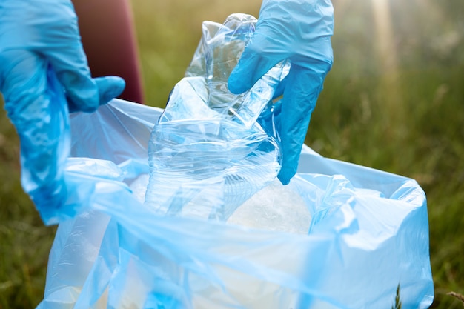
the plastic trash inside bag at (x=215, y=131) real width (millimetres) ... 129
the plastic trash inside bag at (x=215, y=131) observed depth (millimetres) ... 845
